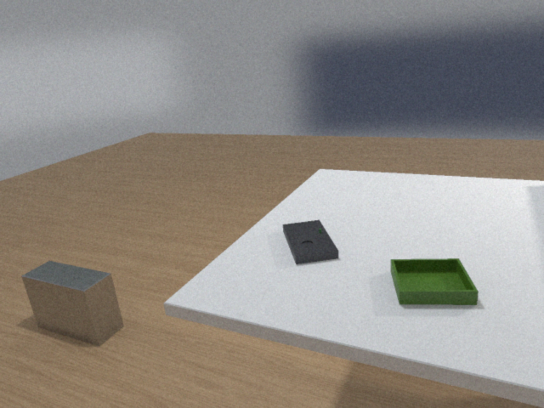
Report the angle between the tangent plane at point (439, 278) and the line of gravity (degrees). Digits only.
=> 90
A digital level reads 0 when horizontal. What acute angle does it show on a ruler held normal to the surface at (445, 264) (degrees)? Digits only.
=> 1
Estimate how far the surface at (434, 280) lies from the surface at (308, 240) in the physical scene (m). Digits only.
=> 0.283
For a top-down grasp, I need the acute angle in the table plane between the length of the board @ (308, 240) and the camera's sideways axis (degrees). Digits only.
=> 82
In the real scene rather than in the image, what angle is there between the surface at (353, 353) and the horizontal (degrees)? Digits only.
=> 90
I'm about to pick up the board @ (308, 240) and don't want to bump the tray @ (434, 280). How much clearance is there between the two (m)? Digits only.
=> 0.115
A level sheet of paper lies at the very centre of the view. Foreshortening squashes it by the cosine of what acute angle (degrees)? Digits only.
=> 69
